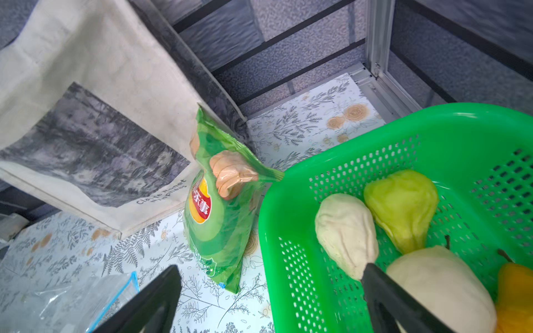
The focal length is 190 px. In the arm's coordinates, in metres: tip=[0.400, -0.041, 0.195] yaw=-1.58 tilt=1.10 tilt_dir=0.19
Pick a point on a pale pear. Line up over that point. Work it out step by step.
Pale pear: at (346, 233)
Spot straight below the gripper: (322, 291)
Error right in the picture: about 0.041 m
Error up in the picture: about 0.046 m
Picture right, in the arm's axes = (cos(yaw), sin(yaw)) = (cos(-1.58), sin(-1.58)) = (-0.009, -1.000)
Picture up, in the arm's axes = (-sin(yaw), cos(yaw)) = (1.000, -0.009)
Move = error right * picture right + error up * picture up = 0.041 * (-0.009, -1.000) + 0.046 * (1.000, -0.009) = (0.046, -0.041) m
Goal = tip + move = (0.400, -0.041) + (0.046, -0.041) = (0.446, -0.082) m
Length of the move = sqrt(0.046^2 + (-0.041)^2) = 0.062 m
Already lined up (within 0.02 m)? 0.062 >= 0.02, so no
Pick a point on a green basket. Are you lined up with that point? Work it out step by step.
Green basket: at (288, 207)
Spot straight below the gripper: (322, 291)
Error right in the picture: about -0.021 m
Error up in the picture: about 0.080 m
Picture right, in the arm's axes = (cos(yaw), sin(yaw)) = (cos(-1.58), sin(-1.58)) = (-0.009, -1.000)
Picture up, in the arm's axes = (-sin(yaw), cos(yaw)) = (1.000, -0.009)
Move = error right * picture right + error up * picture up = -0.021 * (-0.009, -1.000) + 0.080 * (1.000, -0.009) = (0.080, 0.020) m
Goal = tip + move = (0.400, -0.041) + (0.080, 0.020) = (0.480, -0.021) m
Length of the move = sqrt(0.080^2 + 0.020^2) = 0.082 m
Lined up (within 0.02 m)? 0.082 >= 0.02, so no
